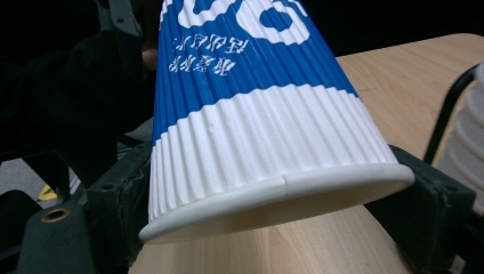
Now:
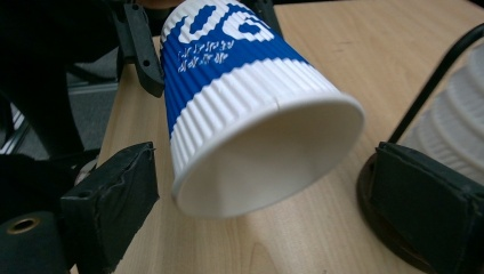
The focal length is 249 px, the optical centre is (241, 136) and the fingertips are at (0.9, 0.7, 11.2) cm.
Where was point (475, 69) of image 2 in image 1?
[475, 106]
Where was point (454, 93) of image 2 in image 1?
[463, 129]
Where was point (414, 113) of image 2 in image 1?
[435, 149]
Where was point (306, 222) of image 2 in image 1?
[343, 271]
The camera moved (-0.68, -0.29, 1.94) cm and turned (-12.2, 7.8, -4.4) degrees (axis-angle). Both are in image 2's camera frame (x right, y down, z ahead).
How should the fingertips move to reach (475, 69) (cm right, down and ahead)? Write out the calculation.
Same point in image 1: (475, 106)
Lens distortion: small
With the camera's turn undone = (475, 106) rotated by (12.2, -7.8, 4.4) degrees = (429, 72)
Shift in x = 429 - 475 = -46 px
Pixels from centre = 429 - 241 = 188 px
Depth = (focal length × move right - pixels from centre × move ahead) / shift = (249 × (-0.68) - 188 × 1.94) / (-46) = (-169.32 - 364.72) / (-46) = -534.04 / (-46) = 11.6 cm
Right of the camera = (x - centre x) × depth / focal length = (475 - 241) × 11.6 / 249 = 10.9 cm
Down from the camera = (y - centre y) × depth / focal length = (69 - 136) × 11.6 / 249 = -3.1 cm
Offset = (right, down, depth) - fingertips = (10.9, -3.1, 11.6) - (0.9, 0.7, 11.2) = (10.0, -3.8, 0.4) cm
Would closing now pinch that exact spot? no
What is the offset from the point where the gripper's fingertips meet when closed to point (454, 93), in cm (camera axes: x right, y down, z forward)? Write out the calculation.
Same point in image 1: (463, 129)
Lens distortion: small
With the camera's turn undone = (463, 129) rotated by (12.2, -7.8, 4.4) degrees = (414, 93)
Shift in x = 414 - 454 = -40 px
Pixels from centre = 414 - 241 = 173 px
Depth = (focal length × move right - pixels from centre × move ahead) / shift = (249 × (-0.68) - 173 × 1.94) / (-40) = (-169.32 - 335.62) / (-40) = -504.94 / (-40) = 12.6 cm
Right of the camera = (x - centre x) × depth / focal length = (454 - 241) × 12.6 / 249 = 10.8 cm
Down from the camera = (y - centre y) × depth / focal length = (93 - 136) × 12.6 / 249 = -2.2 cm
Offset = (right, down, depth) - fingertips = (10.8, -2.2, 12.6) - (0.9, 0.7, 11.2) = (9.9, -2.9, 1.4) cm
Would closing now pinch that exact spot? no
